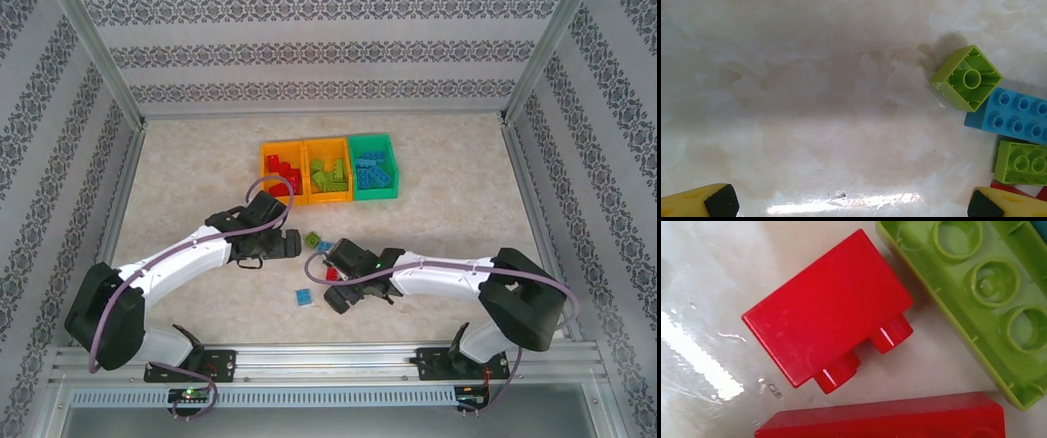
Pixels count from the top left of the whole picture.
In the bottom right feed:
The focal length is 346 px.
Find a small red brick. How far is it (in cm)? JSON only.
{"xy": [829, 310], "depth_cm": 7.1}
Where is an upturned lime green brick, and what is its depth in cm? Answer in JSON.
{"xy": [995, 284], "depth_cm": 9.5}
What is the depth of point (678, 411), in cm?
10.4
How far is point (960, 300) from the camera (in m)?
0.09
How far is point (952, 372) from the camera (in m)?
0.10
